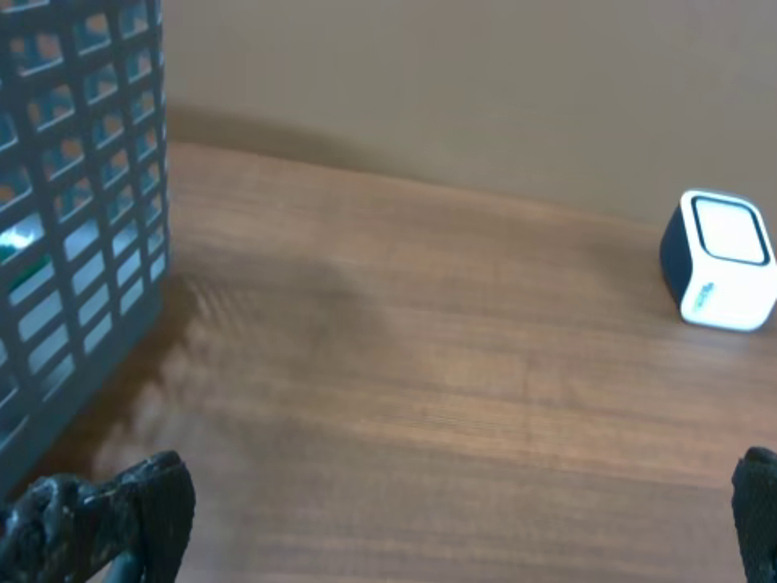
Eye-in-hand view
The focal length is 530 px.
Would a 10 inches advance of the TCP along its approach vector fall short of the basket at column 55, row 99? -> No.
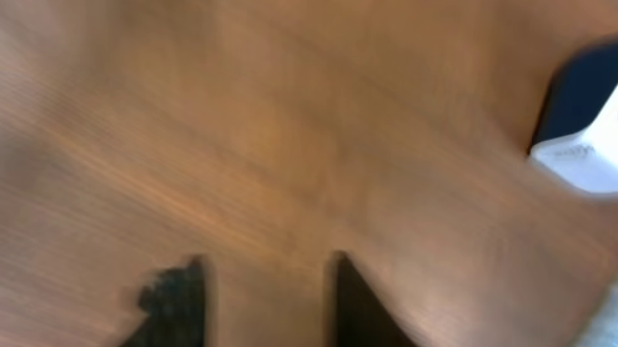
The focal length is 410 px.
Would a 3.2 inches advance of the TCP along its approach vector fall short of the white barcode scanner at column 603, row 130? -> Yes.
